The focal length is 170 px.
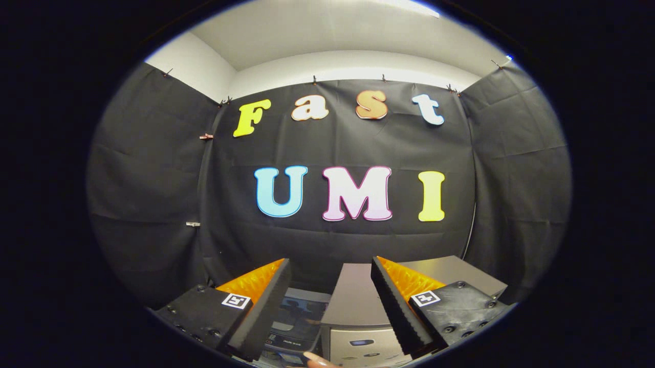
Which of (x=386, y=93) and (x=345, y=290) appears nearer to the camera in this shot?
(x=345, y=290)

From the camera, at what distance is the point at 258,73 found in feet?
4.739

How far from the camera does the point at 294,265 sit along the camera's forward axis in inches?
32.82

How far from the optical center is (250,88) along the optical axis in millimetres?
1391

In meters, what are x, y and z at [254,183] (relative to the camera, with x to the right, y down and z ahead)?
(-0.469, -0.052, 0.939)

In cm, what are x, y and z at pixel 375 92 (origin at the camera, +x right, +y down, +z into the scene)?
(28.4, -73.9, 89.6)

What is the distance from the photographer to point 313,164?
0.892 meters

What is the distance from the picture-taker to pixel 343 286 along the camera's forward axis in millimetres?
331

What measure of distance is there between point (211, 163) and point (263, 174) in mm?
544

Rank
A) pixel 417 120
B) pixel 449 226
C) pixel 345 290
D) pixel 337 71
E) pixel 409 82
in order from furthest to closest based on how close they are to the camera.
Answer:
pixel 337 71, pixel 409 82, pixel 417 120, pixel 449 226, pixel 345 290

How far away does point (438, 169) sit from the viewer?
77.1cm

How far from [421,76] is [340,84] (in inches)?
28.71

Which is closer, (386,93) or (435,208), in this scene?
(435,208)

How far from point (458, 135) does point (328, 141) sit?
82.0 cm

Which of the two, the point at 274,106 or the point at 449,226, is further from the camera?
the point at 274,106

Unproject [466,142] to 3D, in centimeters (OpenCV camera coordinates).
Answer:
(83.6, -34.6, 75.0)

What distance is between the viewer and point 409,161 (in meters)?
0.806

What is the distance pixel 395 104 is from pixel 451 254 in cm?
107.3

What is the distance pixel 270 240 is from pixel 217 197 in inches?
21.03

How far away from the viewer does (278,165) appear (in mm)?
927

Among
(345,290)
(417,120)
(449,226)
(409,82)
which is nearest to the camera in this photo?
(345,290)

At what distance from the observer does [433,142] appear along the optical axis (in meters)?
0.792

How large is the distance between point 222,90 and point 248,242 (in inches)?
78.14
